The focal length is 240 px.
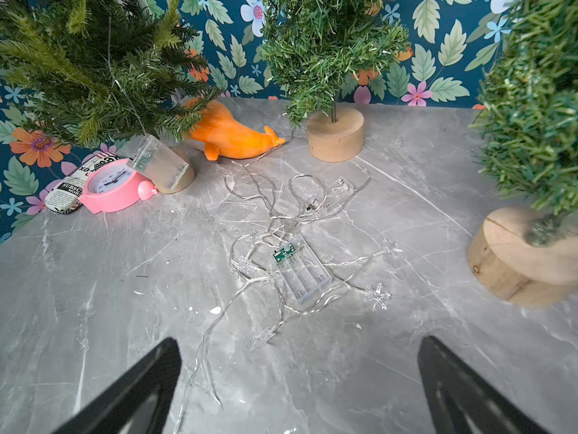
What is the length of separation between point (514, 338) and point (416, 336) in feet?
0.303

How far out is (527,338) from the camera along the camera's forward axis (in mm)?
240

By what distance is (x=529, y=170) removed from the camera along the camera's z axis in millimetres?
139

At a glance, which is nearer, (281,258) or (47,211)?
(281,258)

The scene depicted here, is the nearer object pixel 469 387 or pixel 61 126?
pixel 469 387

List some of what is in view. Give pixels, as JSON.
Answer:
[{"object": "clear box", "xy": [160, 164]}]

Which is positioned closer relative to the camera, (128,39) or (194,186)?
(128,39)

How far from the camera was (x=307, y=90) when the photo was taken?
1.086 feet

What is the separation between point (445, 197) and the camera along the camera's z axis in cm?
36.4

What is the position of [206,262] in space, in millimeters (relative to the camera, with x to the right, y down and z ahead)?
(-120, 63, 363)

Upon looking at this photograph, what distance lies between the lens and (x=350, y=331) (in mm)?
273

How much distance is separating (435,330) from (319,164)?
0.305 m

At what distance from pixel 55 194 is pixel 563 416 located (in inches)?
30.11

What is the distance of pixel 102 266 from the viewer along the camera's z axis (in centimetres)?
39.4

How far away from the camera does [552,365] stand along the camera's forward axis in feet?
0.737

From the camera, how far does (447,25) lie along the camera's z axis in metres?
0.443

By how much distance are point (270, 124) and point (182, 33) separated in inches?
10.23

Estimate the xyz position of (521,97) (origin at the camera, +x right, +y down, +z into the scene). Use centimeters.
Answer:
(13.3, -6.4, 13.5)
